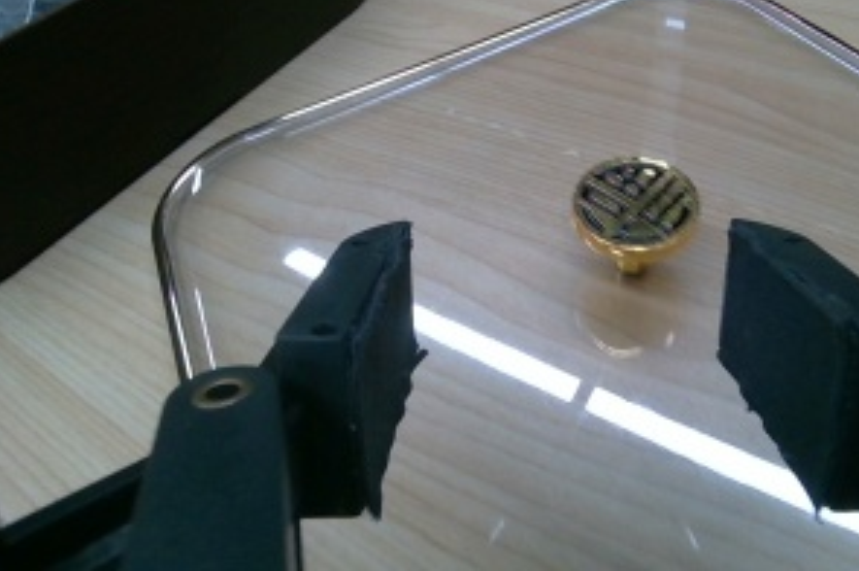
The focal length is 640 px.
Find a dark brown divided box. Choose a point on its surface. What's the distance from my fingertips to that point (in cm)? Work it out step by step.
Where the fingertips would meet: pixel (564, 258), depth: about 11.2 cm
Dark brown divided box: pixel (36, 126), depth: about 19.8 cm
Ahead = object depth - fingertip depth = 19.8 - 11.2 = 8.6 cm
Right of the fingertips: about -16.0 cm
Down from the fingertips: about -3.6 cm
Distance = sqrt(ahead^2 + right^2 + down^2) = sqrt(8.6^2 + (-16.0)^2 + (-3.6)^2) = 18.5 cm
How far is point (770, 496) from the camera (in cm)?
14.2
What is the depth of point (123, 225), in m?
0.22
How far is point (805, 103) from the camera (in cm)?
22.7
